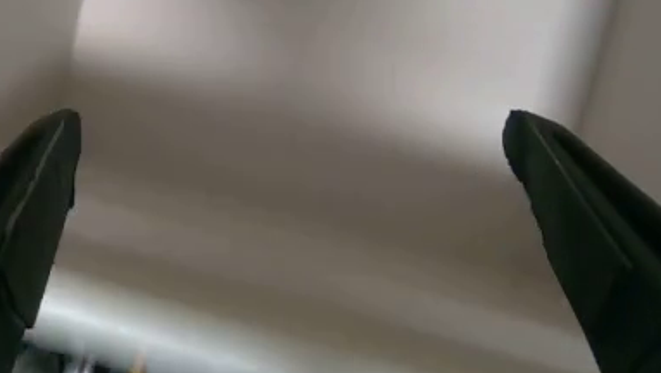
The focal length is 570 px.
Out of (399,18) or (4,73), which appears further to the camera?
(399,18)

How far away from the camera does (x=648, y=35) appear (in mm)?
315

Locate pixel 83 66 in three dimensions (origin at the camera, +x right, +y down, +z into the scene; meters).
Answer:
(-0.167, -0.081, 0.358)

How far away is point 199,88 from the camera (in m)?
0.366

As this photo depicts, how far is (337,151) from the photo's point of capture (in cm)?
37.6

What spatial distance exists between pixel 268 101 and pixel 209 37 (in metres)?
0.058

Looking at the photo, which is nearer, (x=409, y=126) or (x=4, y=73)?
(x=4, y=73)

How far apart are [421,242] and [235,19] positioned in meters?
0.193

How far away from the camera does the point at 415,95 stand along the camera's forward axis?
0.376 m

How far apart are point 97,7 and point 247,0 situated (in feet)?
0.332

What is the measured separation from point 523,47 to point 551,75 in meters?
0.025

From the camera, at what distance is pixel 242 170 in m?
0.375

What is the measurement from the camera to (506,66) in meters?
0.376

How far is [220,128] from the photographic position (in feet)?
1.215

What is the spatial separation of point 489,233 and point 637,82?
0.127m

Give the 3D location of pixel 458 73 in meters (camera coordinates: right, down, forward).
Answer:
(0.082, -0.074, 0.375)

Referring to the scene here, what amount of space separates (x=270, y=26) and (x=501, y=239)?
20.6 cm

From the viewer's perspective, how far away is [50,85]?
13.30 inches

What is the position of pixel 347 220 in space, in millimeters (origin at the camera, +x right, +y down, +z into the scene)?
(10, 22, 384)

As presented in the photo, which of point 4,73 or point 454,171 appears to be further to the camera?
point 454,171

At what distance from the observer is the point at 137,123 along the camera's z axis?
1.201 ft
